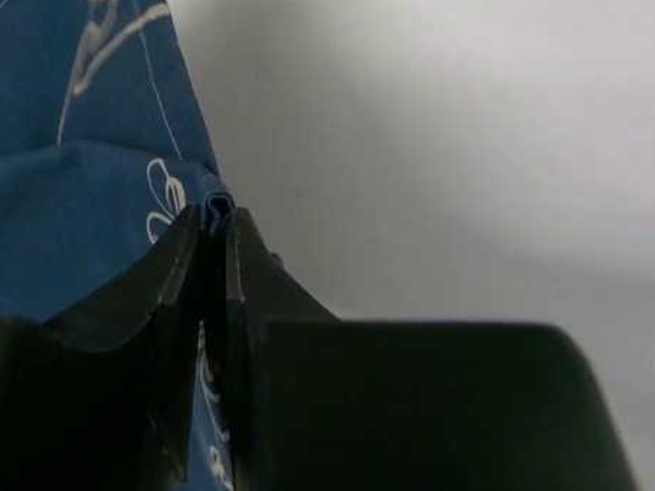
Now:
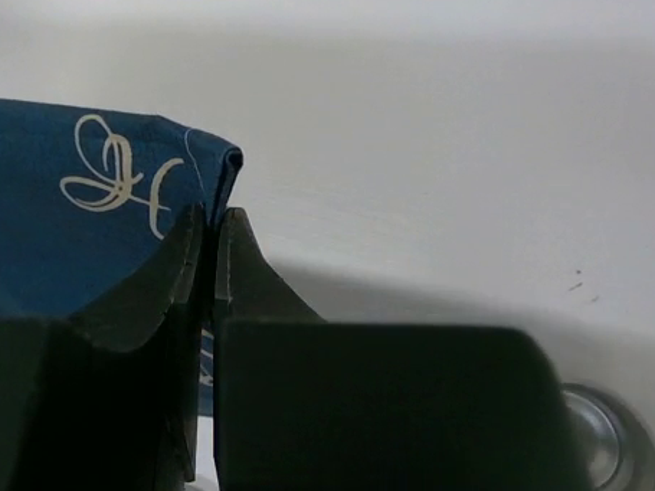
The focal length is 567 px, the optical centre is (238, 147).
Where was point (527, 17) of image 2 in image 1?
[492, 55]
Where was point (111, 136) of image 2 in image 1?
moved
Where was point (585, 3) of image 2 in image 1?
[565, 37]
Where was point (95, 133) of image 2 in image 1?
moved
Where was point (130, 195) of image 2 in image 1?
moved
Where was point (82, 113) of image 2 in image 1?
moved
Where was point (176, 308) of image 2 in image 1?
on the gripper
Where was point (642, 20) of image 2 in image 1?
[639, 63]
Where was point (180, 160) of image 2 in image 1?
moved
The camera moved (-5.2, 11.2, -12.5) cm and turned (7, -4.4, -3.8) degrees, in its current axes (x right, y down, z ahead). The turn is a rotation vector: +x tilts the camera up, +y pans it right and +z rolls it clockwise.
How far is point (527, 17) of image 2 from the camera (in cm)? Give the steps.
Match in image 1: (492, 55)
Lens distortion: small
Without the rotation = (492, 55) rotated by (-7, 4.4, 3.8) degrees = (547, 142)
Shift in y = 142 - 17 = 125 px
Pixels from centre = 142 - 147 = -5 px
Depth = (focal length * move down - pixels from centre * move ahead) / shift = (567 * 11.2 - (-5) * (-12.5)) / 125 = (6350.4 - 62.5) / 125 = 6287.9 / 125 = 50.3 cm
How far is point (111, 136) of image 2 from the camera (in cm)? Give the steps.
Match in image 1: it moved, so can't triangulate
Depth ≈ 15.6 cm
